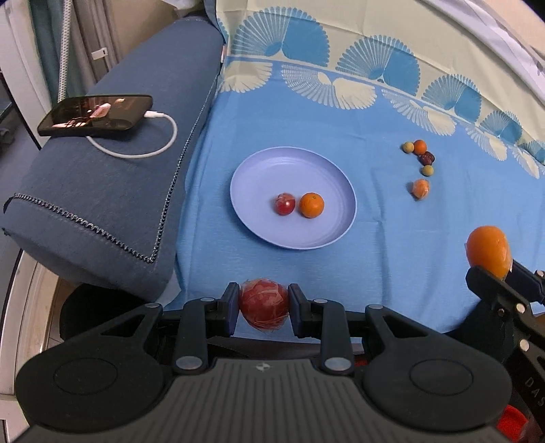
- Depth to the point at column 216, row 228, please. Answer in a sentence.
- Measured from the camera, the point at column 216, row 228 is 364 millimetres away.
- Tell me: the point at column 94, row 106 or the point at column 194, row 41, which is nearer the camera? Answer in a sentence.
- In the depth comparison of the point at column 94, row 106 and the point at column 194, row 41, the closer one is the point at column 94, row 106.
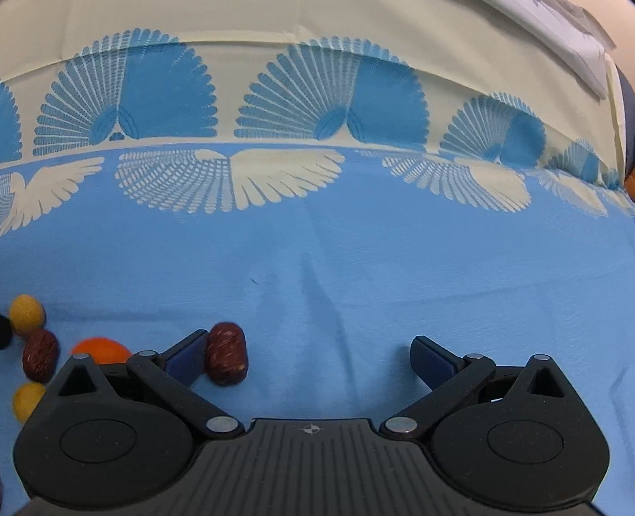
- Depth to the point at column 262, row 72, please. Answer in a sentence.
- Measured from the camera, the point at column 262, row 72 is 326 millimetres away.
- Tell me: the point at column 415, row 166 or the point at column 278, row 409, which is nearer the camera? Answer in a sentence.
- In the depth comparison of the point at column 415, row 166 and the point at column 278, row 409, the closer one is the point at column 278, row 409.
